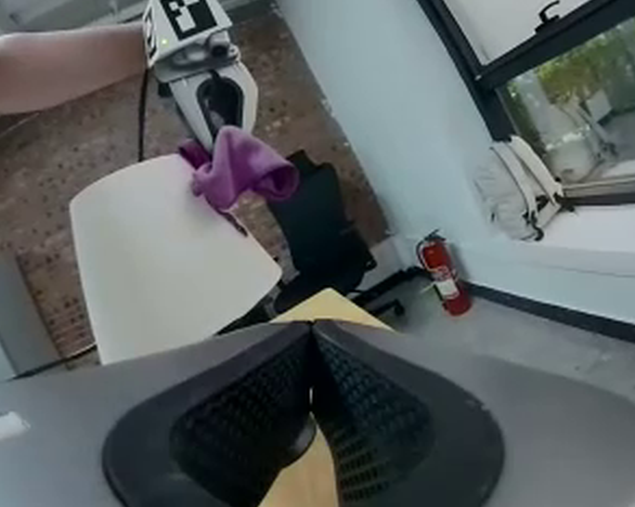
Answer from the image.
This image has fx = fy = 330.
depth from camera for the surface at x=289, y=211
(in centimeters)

200.1 centimeters

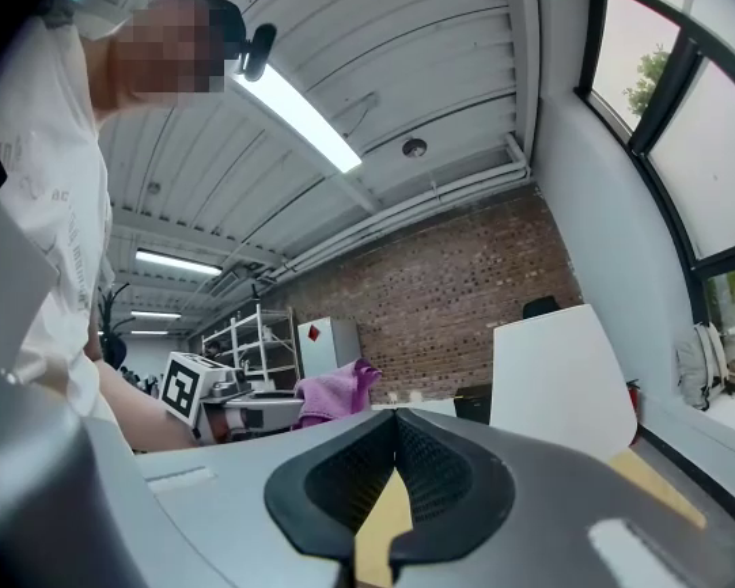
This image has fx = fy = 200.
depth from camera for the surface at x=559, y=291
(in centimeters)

152.5 centimeters

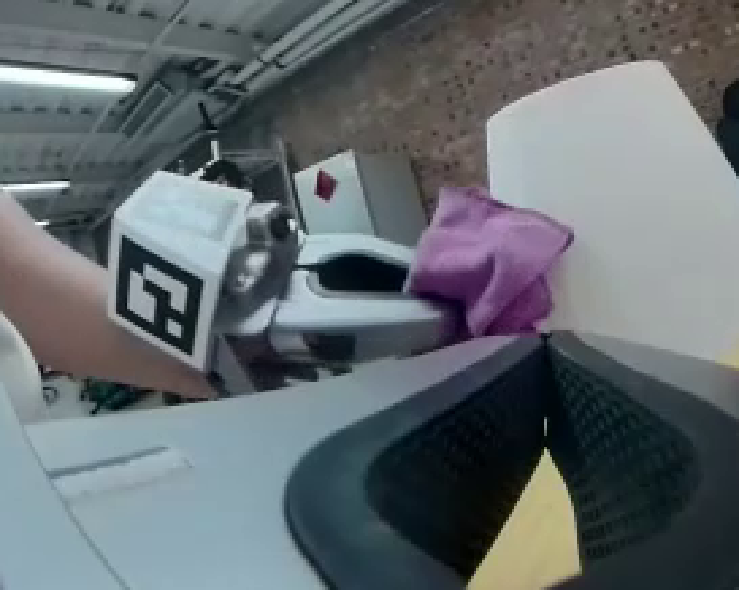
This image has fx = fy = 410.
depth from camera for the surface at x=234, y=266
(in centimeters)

24.6 centimeters

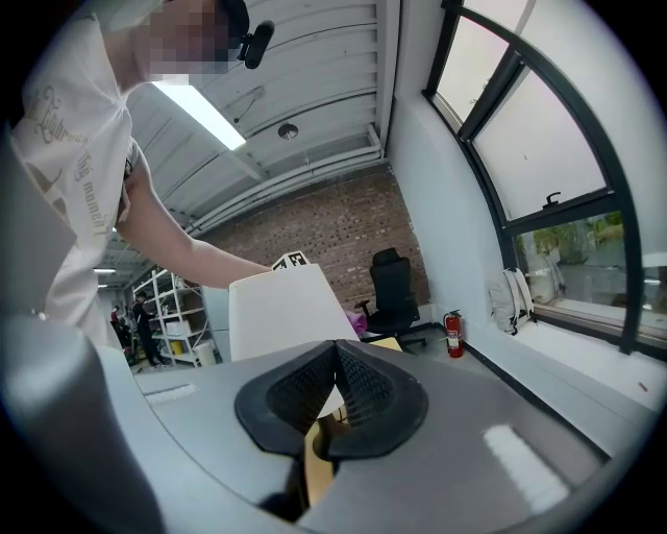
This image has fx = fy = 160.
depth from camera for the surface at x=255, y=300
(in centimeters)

17.0 centimeters

